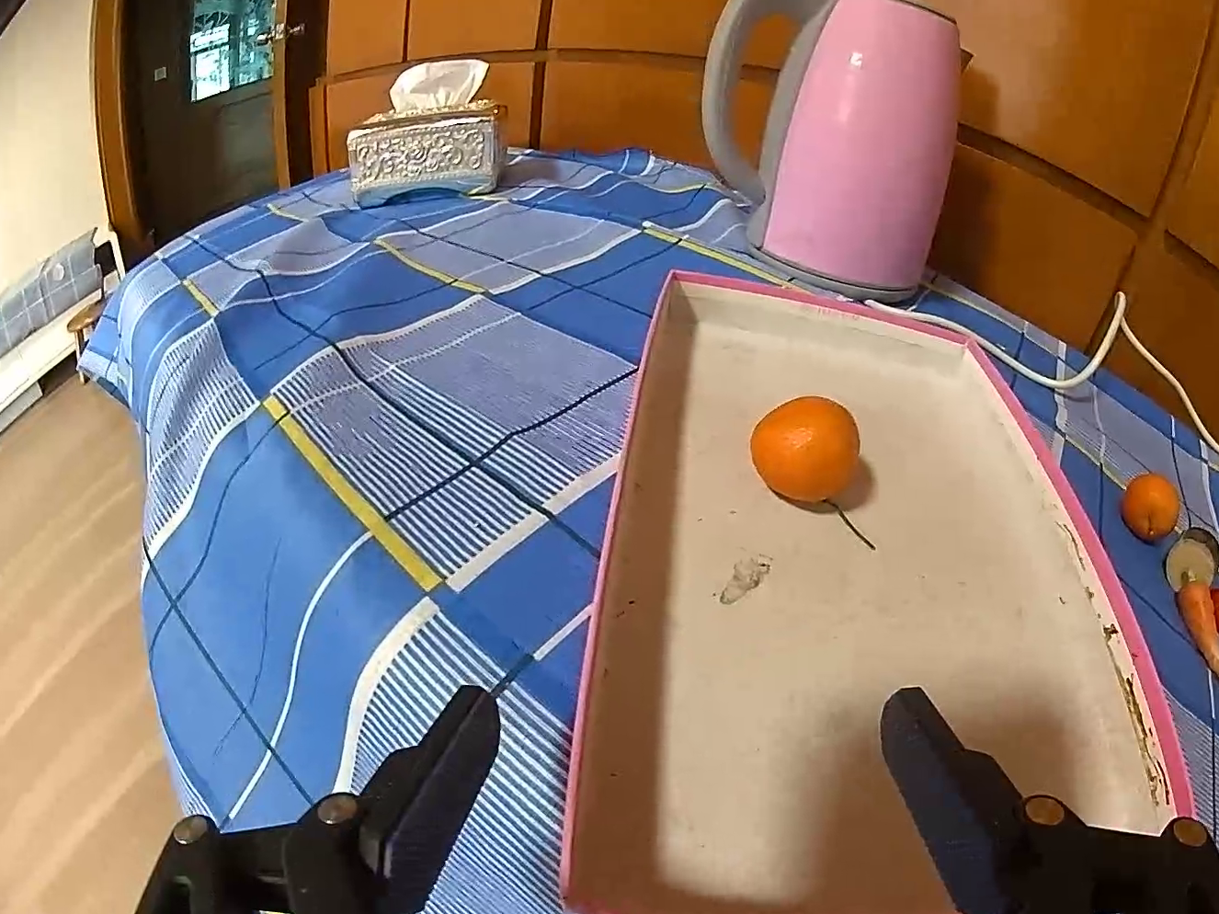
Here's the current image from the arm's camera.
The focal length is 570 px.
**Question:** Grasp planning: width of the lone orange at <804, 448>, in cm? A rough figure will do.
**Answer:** ~4 cm

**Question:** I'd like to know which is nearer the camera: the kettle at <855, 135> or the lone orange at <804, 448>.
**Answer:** The lone orange

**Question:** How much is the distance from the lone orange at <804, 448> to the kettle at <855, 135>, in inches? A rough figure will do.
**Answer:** ~10 in

